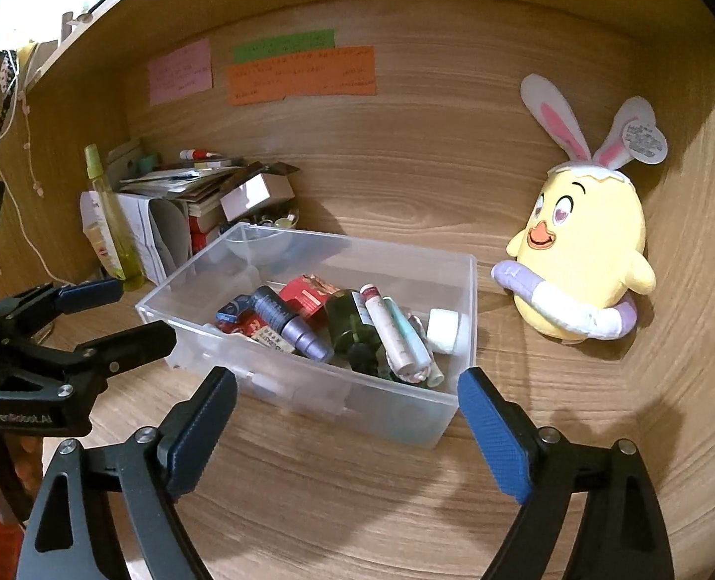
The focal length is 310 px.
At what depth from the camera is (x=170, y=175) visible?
323 millimetres

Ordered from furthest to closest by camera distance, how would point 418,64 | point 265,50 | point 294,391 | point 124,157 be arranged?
point 124,157 > point 265,50 > point 418,64 > point 294,391

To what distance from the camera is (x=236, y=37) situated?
0.288m

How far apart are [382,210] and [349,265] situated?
0.400 feet

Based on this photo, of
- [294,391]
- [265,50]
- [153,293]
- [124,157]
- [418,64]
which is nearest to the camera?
[294,391]

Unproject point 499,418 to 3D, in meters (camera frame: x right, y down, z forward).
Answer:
(0.043, 0.039, 0.080)

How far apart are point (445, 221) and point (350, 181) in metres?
0.133

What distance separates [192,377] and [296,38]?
404mm

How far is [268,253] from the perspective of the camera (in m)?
0.337

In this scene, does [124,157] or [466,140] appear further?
[124,157]

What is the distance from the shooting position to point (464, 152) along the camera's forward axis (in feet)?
1.052

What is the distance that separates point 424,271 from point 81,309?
296 millimetres

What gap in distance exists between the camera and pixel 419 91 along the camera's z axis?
0.961ft

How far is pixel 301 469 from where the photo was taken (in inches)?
7.26

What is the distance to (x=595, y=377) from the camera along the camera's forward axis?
0.751ft

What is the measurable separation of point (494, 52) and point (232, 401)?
0.388 m

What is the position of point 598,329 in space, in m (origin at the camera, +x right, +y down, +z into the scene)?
(0.193, 0.031, 0.188)

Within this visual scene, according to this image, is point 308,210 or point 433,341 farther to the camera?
point 308,210

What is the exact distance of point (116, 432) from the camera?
0.186m

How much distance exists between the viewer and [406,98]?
0.993 feet

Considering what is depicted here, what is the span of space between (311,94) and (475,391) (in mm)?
373

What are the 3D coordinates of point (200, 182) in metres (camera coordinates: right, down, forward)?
(-0.187, -0.131, 0.319)
